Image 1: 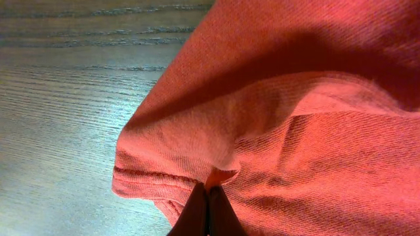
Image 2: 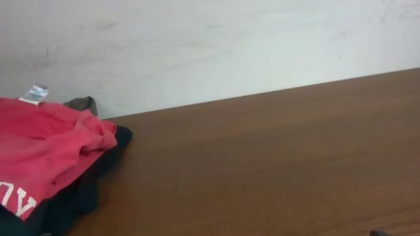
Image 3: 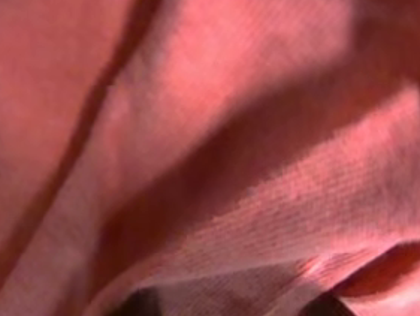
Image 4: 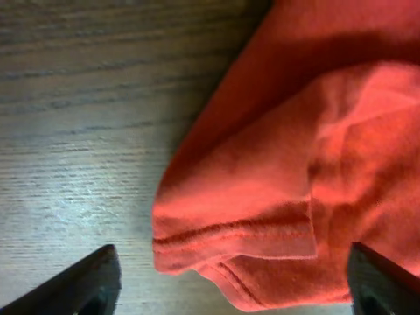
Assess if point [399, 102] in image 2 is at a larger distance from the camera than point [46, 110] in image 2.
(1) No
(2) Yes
2
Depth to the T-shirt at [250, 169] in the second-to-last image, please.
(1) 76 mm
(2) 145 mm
1
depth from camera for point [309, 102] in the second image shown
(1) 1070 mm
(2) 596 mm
2
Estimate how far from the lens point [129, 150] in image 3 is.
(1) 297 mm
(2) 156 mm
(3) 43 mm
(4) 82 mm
4
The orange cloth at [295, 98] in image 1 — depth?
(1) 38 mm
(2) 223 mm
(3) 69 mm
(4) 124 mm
3
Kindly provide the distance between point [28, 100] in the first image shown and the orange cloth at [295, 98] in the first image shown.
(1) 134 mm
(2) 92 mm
1
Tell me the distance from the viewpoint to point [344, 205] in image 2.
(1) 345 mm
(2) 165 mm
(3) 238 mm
1
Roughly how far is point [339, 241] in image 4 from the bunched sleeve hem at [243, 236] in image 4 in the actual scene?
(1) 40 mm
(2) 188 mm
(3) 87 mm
1
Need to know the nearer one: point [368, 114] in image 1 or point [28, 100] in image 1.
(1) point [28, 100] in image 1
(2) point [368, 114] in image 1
2
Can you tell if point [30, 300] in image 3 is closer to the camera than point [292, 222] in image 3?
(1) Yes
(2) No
2
